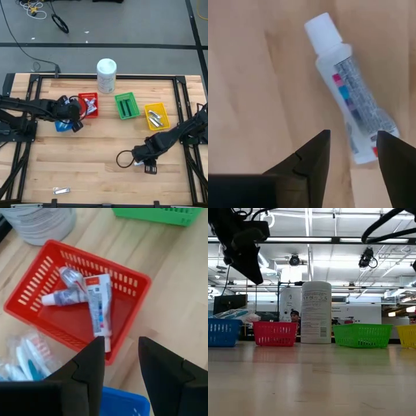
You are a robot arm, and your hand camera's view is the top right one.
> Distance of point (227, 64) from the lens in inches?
It's about 6.0 in away.
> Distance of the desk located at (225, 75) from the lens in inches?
It's about 6.2 in away.
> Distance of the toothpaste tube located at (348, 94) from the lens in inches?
It's about 4.4 in away.
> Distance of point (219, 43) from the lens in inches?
It's about 5.8 in away.
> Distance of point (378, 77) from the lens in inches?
It's about 4.7 in away.
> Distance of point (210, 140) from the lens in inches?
It's about 7.5 in away.
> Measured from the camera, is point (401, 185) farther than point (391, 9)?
Nope.
